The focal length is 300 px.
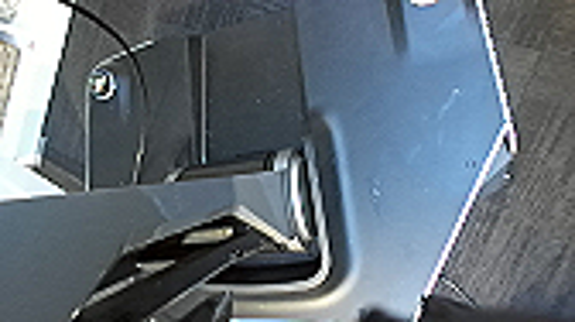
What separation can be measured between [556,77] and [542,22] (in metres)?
0.094

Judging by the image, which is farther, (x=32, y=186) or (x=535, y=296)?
(x=32, y=186)

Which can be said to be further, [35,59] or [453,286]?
[35,59]

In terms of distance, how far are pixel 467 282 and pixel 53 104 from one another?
106.5 centimetres

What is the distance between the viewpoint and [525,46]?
50.2 cm

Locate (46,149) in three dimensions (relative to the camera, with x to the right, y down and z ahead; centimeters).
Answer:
(-64.6, -4.1, 82.2)

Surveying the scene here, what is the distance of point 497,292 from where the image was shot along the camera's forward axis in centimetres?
53.3

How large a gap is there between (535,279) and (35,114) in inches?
45.53

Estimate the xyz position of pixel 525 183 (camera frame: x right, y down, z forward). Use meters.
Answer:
(0.425, 0.034, 0.513)

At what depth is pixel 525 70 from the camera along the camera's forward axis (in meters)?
0.504

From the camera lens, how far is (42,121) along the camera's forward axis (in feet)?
2.609

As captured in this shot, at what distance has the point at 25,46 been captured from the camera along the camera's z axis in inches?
28.52

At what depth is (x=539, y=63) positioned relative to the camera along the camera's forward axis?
497 mm

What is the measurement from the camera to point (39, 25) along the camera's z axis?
736 mm

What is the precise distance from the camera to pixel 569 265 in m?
0.494

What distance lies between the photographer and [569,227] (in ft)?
1.616

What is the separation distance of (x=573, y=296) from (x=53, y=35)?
1.238 m

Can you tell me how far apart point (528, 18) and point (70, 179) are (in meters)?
1.052

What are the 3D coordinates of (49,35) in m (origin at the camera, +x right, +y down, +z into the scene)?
(-0.589, -0.327, 0.760)

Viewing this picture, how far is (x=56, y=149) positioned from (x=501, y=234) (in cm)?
105.4

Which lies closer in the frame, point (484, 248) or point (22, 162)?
point (484, 248)
